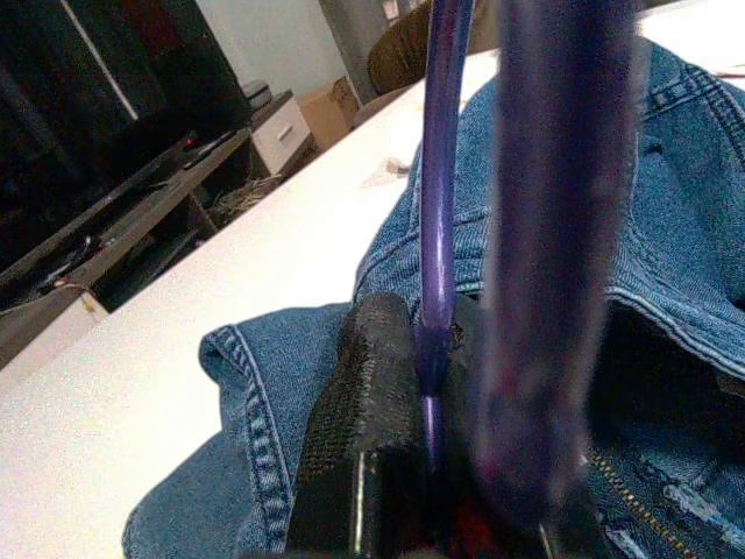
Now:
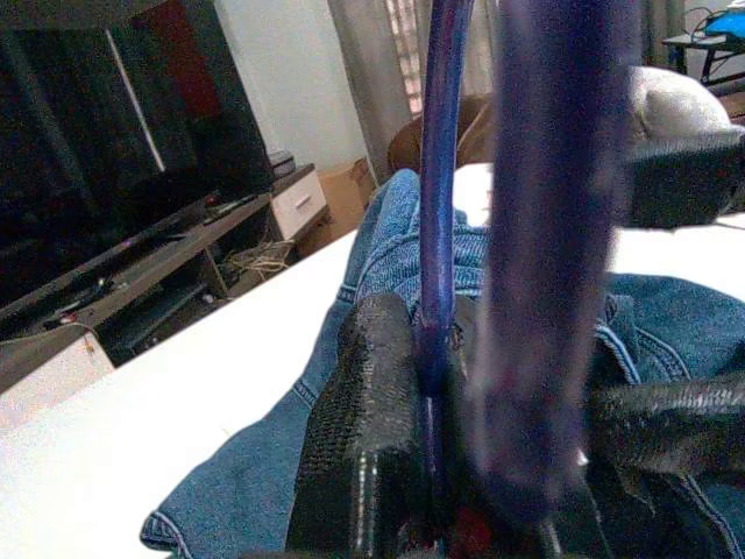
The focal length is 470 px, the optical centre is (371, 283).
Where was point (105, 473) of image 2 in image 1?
[97, 423]
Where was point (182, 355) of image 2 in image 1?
[165, 300]
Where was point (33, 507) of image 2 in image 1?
[32, 463]
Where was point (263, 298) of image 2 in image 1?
[243, 232]
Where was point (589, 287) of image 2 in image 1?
on the gripper
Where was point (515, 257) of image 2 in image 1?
on the gripper
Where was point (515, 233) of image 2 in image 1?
on the gripper
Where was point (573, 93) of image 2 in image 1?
on the gripper
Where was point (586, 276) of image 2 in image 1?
on the gripper
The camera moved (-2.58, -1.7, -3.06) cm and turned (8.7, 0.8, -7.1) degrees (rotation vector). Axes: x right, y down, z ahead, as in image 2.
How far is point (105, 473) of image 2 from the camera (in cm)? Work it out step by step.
Match in image 1: (97, 423)
Lens distortion: small
Without the rotation = (97, 423) rotated by (-8.7, -0.8, 7.1) degrees = (52, 468)
Disparity in x = 52 - 105 = -53 px
Pixels from centre = 52 - 371 = -319 px
Depth = (focal length * move right - pixels from centre * move ahead) / disparity = (470 * (-2.58) - (-319) * (-3.06)) / (-53) = (-1212.6 - 976.14) / (-53) = -2188.74 / (-53) = 41.3 cm
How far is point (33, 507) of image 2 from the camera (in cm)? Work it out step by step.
Match in image 1: (32, 463)
Lens distortion: small
Without the rotation = (32, 463) rotated by (-8.7, -0.8, 7.1) degrees = (-27, 504)
Disparity in x = -27 - 33 = -60 px
Pixels from centre = -27 - 371 = -398 px
Depth = (focal length * move right - pixels from centre * move ahead) / disparity = (470 * (-2.58) - (-398) * (-3.06)) / (-60) = (-1212.6 - 1217.88) / (-60) = -2430.48 / (-60) = 40.5 cm
